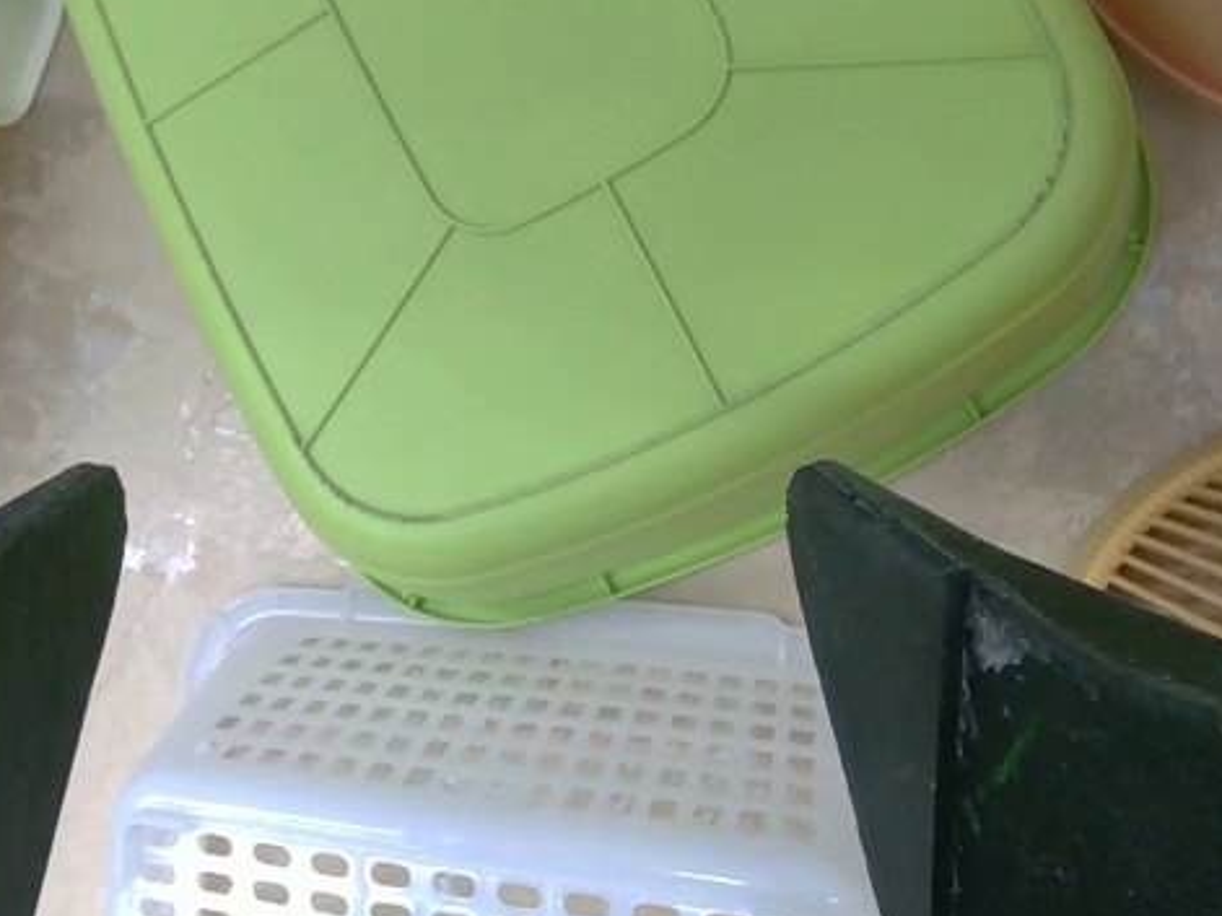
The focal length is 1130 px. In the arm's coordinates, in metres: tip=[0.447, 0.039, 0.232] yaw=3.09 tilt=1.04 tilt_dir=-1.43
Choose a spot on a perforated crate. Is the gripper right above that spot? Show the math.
Perforated crate: pixel (546, 795)
Where the gripper would land: (624, 486)
Error right in the image ≈ -0.020 m
Error up in the image ≈ -0.076 m
Image right, in the arm's axes = (cos(yaw), sin(yaw)) = (cos(3.09), sin(3.09)) = (-0.999, 0.052)
Image up, in the arm's axes = (-sin(yaw), cos(yaw)) = (-0.052, -0.999)
Move = error right · image right + error up · image up = -0.020 · (-0.999, 0.052) + (-0.076) · (-0.052, -0.999) = (0.024, 0.075) m
Goal = tip + move = (0.447, 0.039) + (0.024, 0.075) = (0.471, 0.114) m
Distance to move = √(0.024² + 0.075²) = 0.079 m
Lined up (within 0.02 m)? 0.079 ≥ 0.02, so no
